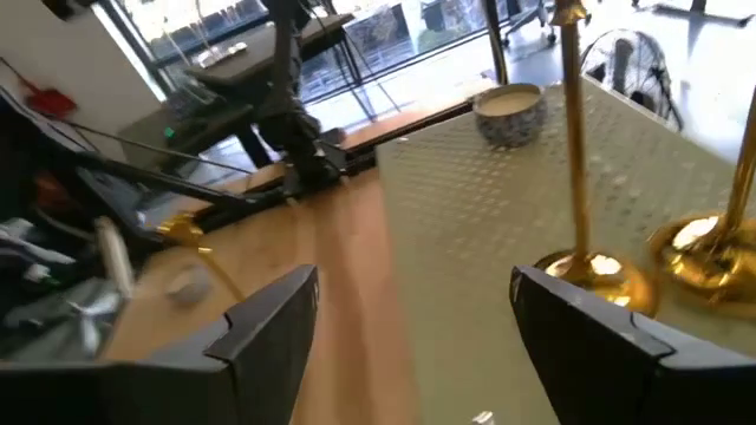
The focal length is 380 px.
In this wrist-cam shot, is the gold holder at pixel (180, 229) right of the fingers?
=> no
Where's the tall holder at pixel (594, 270) relative to the claw, left or right?
=> Hmm, right.
How much farther forward along the tool axis is the gold holder at pixel (180, 229) than the fingertips? In mm, please.
=> Close to 238 mm.
